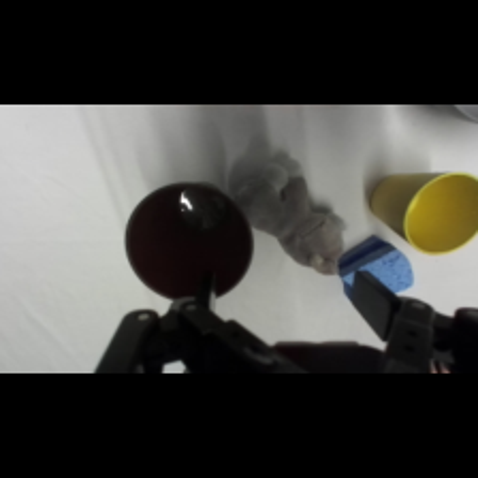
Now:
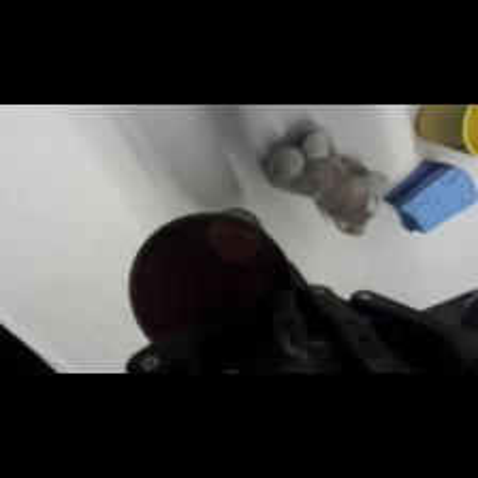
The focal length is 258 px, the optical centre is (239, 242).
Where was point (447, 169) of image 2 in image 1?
[389, 250]
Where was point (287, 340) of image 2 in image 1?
on the gripper
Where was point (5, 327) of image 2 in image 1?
out of view
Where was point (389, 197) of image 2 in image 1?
[335, 262]
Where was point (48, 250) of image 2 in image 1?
out of view
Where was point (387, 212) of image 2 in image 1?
[332, 276]
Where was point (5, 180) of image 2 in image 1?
out of view
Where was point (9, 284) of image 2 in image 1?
out of view
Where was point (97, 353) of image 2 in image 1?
out of view
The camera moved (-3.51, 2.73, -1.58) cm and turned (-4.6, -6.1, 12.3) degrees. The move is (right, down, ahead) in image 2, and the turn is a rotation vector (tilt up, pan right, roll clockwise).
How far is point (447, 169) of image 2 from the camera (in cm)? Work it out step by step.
In image 1: (389, 250)
Lens distortion: small
With the camera's turn undone = (389, 250) rotated by (4.6, 6.1, -12.3) degrees = (425, 191)
Parallax in x = 425 - 447 = -22 px
Pixels from centre = 425 - 239 = 186 px
Depth = (focal length * move right - pixels from centre * move ahead) / parallax = (258 * (-3.51) - 186 * (-1.58)) / (-22) = (-905.58 - (-293.88)) / (-22) = -611.7 / (-22) = 27.8 cm
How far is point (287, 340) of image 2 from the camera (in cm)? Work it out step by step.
In image 1: it moves with the camera, so can't triangulate
Estimated depth: about 8.2 cm
